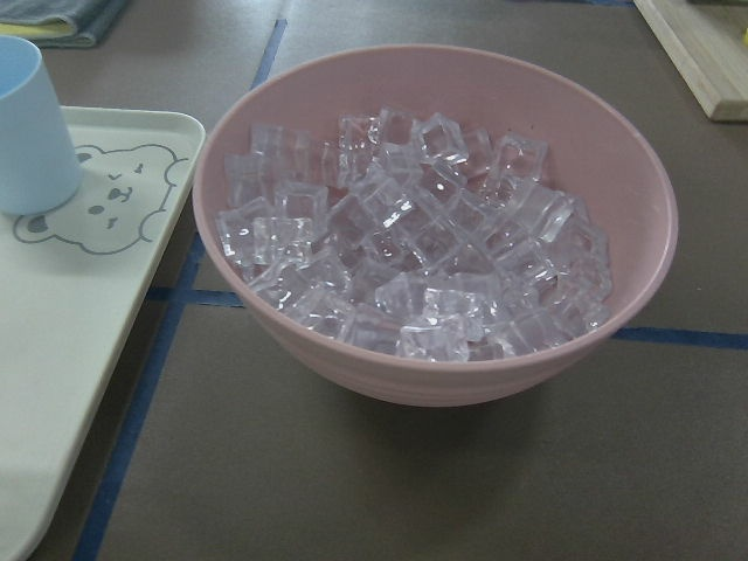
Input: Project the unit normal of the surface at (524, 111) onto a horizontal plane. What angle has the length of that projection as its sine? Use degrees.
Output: approximately 76°
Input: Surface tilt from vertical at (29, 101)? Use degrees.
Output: approximately 9°
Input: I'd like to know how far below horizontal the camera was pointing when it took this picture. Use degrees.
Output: approximately 52°
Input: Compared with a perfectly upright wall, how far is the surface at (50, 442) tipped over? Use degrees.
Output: approximately 90°
